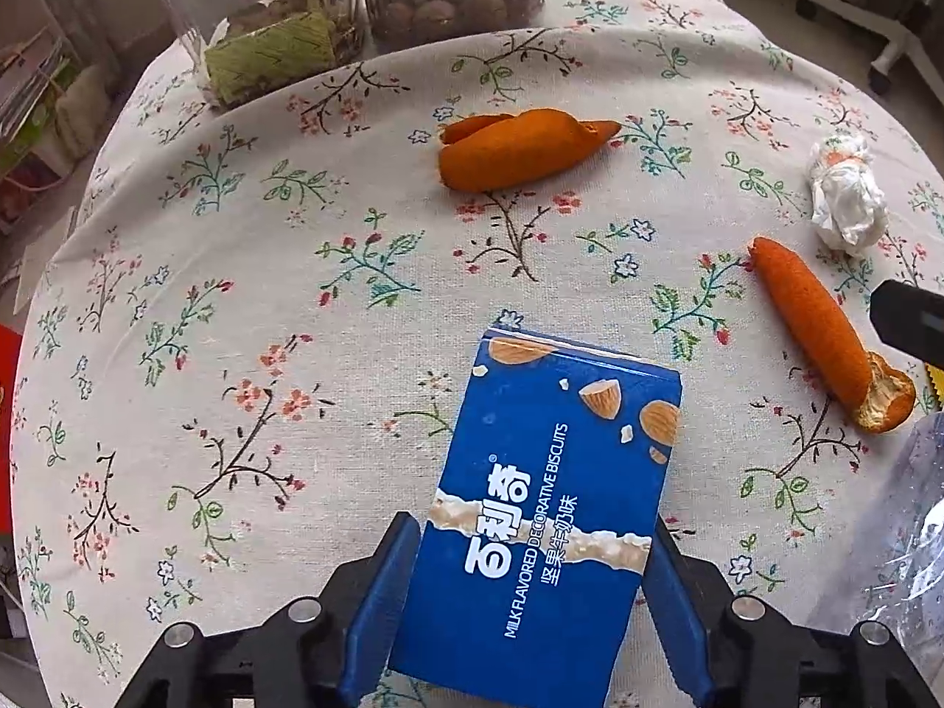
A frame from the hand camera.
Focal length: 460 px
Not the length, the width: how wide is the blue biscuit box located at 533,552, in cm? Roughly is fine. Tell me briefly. The estimated width of the blue biscuit box located at 533,552 is 5 cm.
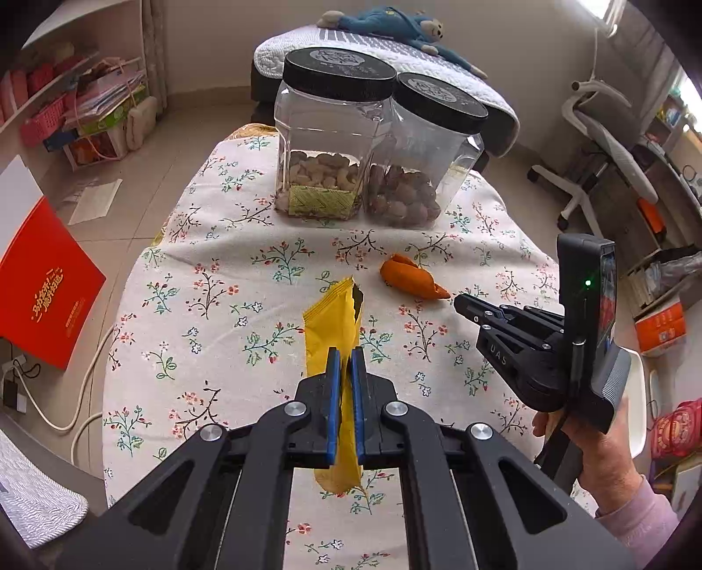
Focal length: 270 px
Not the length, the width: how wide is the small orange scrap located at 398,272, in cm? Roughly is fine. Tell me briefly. The estimated width of the small orange scrap located at 398,272 is 3 cm.
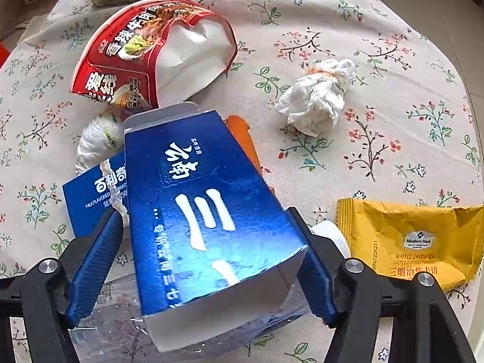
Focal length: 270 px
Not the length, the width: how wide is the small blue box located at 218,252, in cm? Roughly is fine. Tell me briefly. The estimated width of the small blue box located at 218,252 is 5 cm.
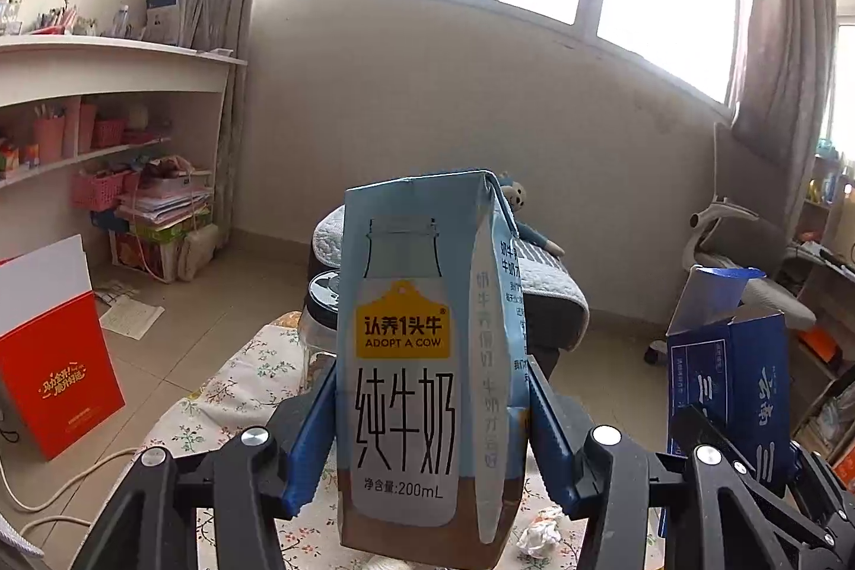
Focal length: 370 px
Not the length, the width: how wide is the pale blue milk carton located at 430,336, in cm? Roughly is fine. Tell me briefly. The estimated width of the pale blue milk carton located at 430,336 is 5 cm.
